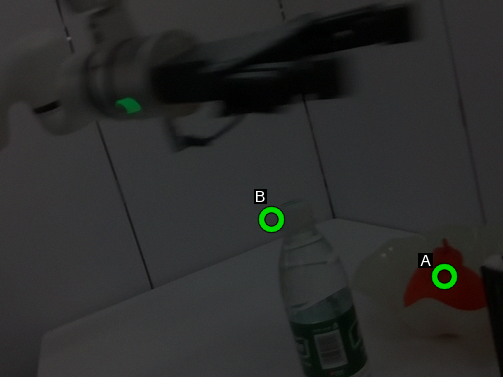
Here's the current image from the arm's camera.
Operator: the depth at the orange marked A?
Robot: around 47.5 cm
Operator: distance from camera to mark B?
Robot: around 97.8 cm
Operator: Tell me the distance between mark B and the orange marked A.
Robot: around 52.6 cm
